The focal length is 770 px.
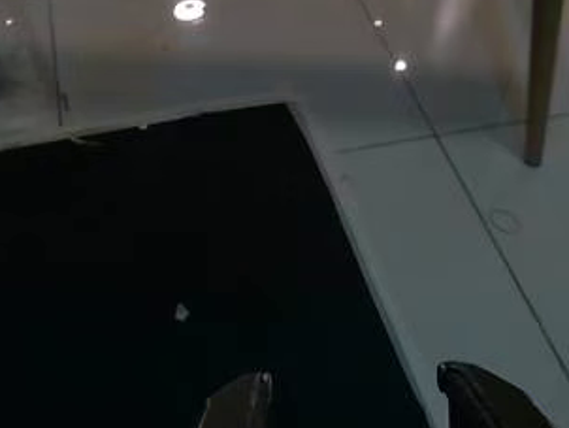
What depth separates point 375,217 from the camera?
40.62 inches

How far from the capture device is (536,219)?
1.034 meters

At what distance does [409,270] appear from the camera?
0.972m

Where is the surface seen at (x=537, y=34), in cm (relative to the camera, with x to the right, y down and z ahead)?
(32.3, -22.6, 99.3)

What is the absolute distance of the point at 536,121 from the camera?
3.500 ft

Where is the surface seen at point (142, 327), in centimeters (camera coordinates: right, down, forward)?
(-16.8, 13.5, 90.4)

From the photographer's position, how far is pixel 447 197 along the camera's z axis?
1059mm

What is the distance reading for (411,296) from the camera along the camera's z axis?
3.090ft

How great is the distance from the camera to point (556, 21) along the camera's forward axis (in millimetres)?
980

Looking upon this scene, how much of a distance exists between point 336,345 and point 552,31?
485mm

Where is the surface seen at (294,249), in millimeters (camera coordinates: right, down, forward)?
(14, 48, 990)

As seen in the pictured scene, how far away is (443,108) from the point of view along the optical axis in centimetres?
118.9

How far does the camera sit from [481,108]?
1.191m
